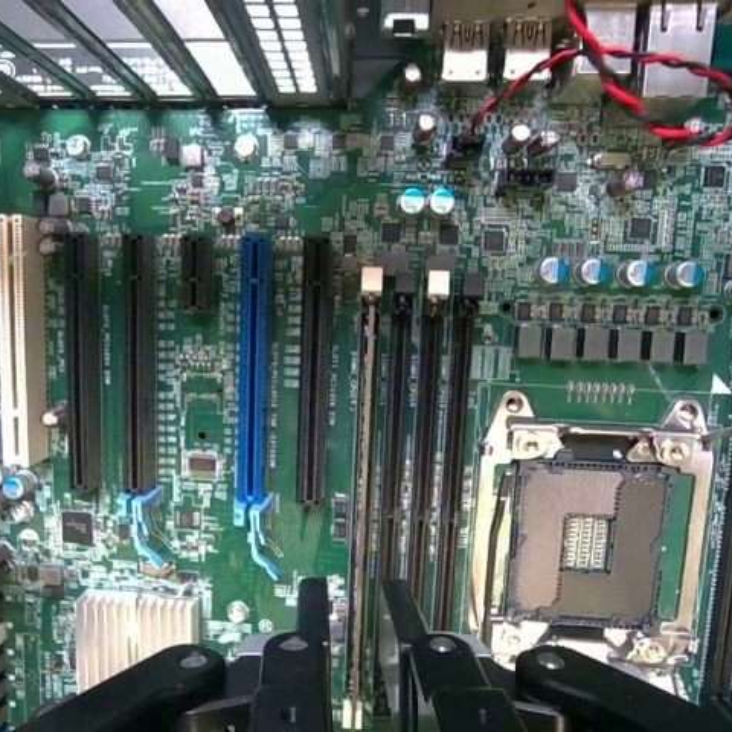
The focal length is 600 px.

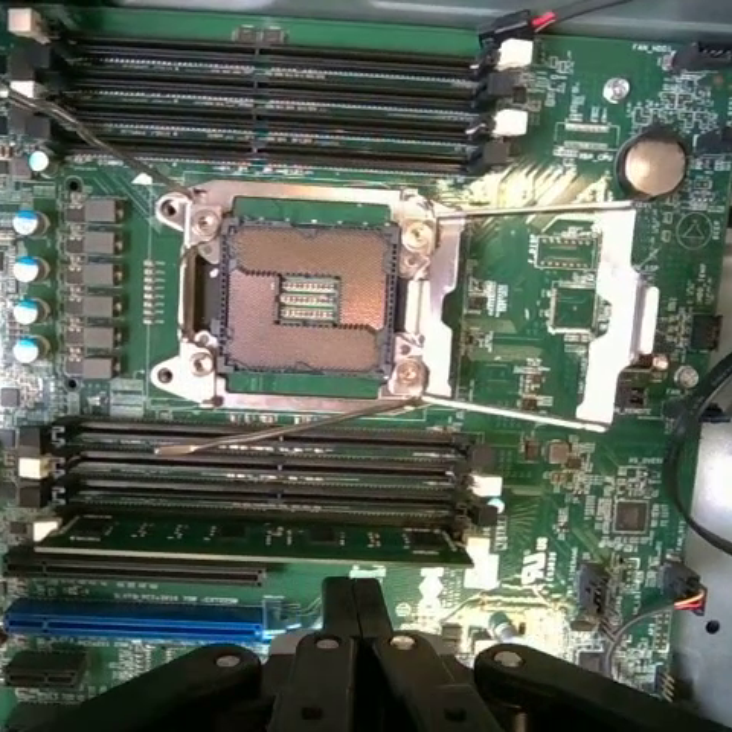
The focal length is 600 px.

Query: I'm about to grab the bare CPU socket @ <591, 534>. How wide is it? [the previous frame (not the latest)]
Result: It's about 49 mm across.
